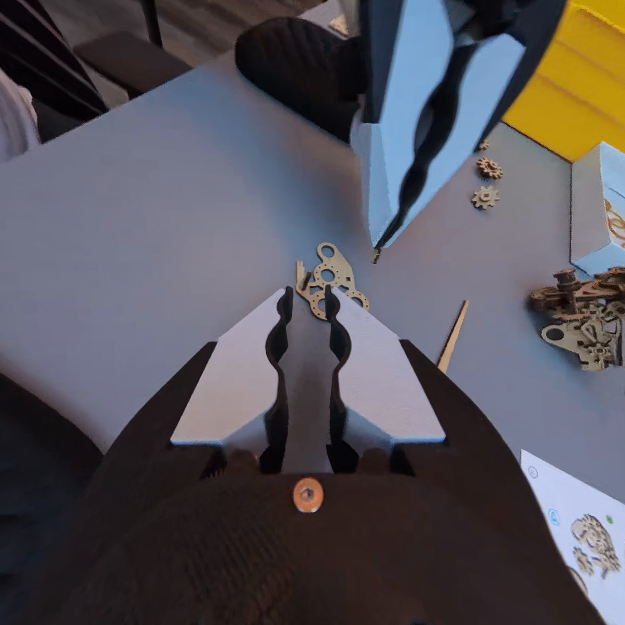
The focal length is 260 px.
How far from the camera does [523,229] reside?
262 millimetres

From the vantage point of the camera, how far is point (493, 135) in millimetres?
323

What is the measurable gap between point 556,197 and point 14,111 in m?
0.563

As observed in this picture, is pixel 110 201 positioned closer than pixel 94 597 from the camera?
No

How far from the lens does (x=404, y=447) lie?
0.205 feet

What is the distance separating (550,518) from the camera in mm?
156

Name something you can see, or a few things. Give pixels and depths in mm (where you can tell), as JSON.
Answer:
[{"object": "pale box", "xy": [598, 209], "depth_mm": 259}, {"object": "yellow bin", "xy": [575, 77], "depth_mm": 282}, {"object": "plate", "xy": [333, 280]}, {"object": "peg", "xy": [375, 257], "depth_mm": 167}]

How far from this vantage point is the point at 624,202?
0.336 meters

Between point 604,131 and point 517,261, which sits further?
point 604,131

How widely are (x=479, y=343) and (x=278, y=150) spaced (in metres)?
0.222

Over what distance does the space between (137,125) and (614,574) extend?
0.422m

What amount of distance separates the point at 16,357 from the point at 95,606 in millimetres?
139

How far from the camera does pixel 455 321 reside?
197 mm

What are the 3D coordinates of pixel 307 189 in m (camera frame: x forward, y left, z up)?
(0.211, 0.004, 0.099)

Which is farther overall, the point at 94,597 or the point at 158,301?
the point at 158,301

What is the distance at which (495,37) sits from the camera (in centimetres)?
11.2

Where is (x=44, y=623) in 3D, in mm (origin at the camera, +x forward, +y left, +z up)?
(39, 40, -47)

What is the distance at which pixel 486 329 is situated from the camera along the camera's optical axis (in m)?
0.200
